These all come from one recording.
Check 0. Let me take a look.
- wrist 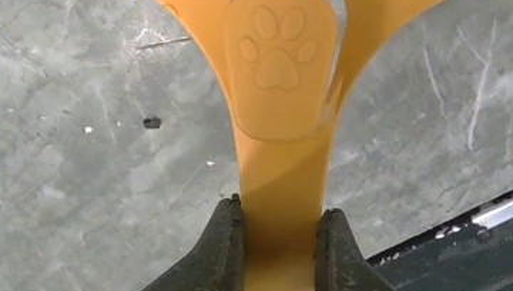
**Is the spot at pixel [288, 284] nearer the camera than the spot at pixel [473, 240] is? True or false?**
True

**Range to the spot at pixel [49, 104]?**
It's 8.5 inches away.

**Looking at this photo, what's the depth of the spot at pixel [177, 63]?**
That's 8.1 inches.

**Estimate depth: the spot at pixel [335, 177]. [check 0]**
It's roughly 9.3 inches from the lens.

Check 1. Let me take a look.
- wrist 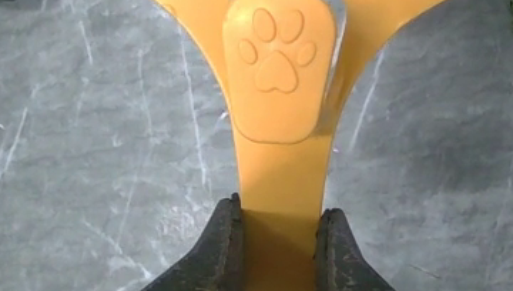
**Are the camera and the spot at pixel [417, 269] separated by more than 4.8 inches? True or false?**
True

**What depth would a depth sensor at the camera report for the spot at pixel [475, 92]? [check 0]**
Approximately 8.4 inches.

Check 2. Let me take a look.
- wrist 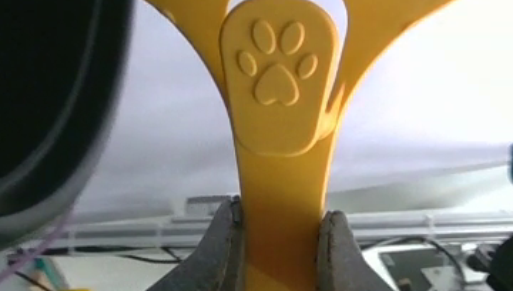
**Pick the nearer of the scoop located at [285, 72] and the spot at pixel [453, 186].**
Closer: the scoop located at [285, 72]

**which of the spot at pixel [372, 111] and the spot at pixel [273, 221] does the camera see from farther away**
The spot at pixel [372, 111], I'd say.

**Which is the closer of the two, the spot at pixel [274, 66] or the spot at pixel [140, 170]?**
The closer one is the spot at pixel [274, 66].

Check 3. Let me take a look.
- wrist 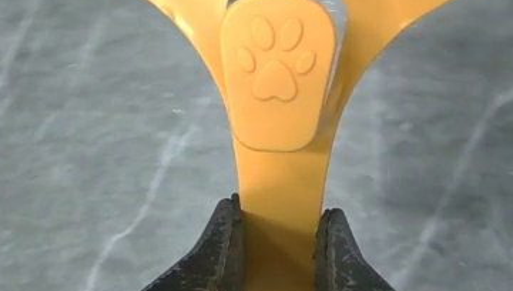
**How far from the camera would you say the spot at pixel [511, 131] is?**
11.0 inches, roughly.

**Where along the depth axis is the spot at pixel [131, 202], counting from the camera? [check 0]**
9.6 inches from the camera.

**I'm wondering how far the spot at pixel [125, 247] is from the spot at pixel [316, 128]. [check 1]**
It's about 8.7 inches.

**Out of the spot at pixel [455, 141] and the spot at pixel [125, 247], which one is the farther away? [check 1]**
The more distant is the spot at pixel [125, 247].

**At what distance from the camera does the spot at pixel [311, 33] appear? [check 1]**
The depth is 4.3 inches.

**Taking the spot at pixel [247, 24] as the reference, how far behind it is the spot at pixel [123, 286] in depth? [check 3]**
9.2 inches behind.

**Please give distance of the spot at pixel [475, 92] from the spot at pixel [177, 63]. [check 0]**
It's about 4.1 inches.

